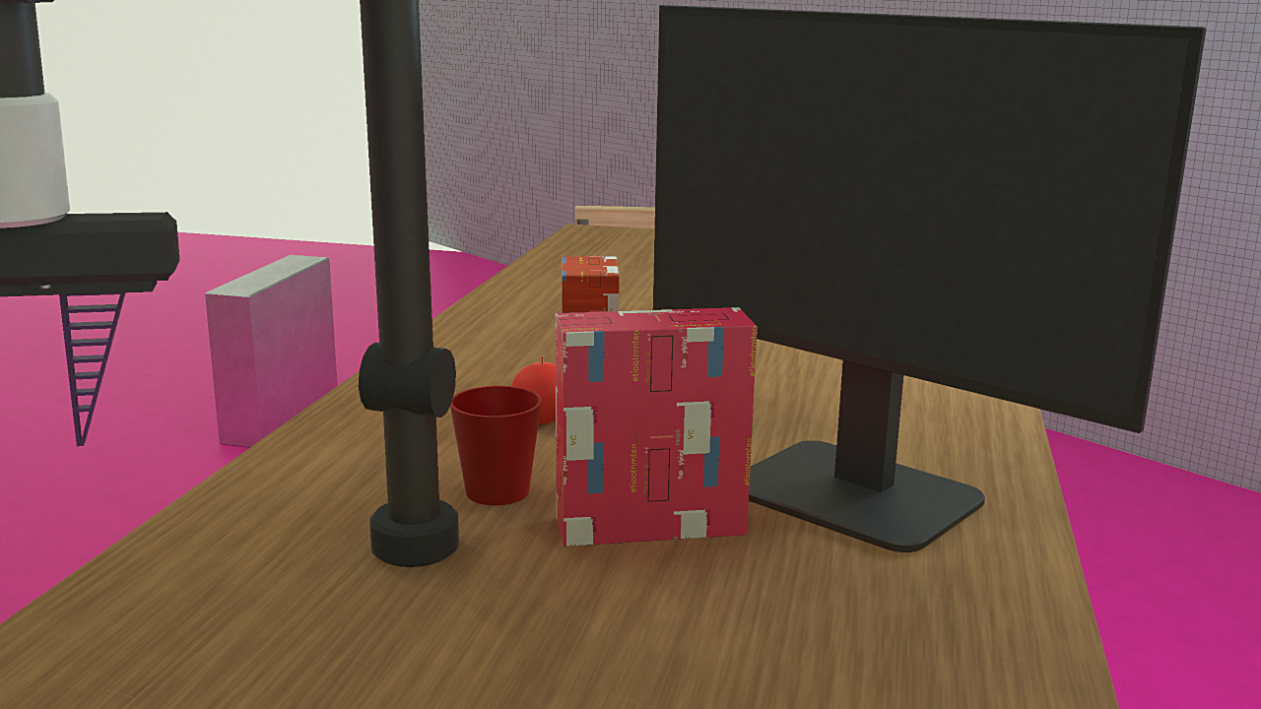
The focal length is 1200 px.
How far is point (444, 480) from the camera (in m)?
1.241
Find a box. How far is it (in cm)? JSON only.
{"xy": [653, 424], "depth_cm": 108.0}
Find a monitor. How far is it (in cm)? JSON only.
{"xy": [923, 222], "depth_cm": 109.5}
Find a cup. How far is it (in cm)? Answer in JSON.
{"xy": [496, 441], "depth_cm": 115.3}
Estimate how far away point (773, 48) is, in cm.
115.8
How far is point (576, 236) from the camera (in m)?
2.366
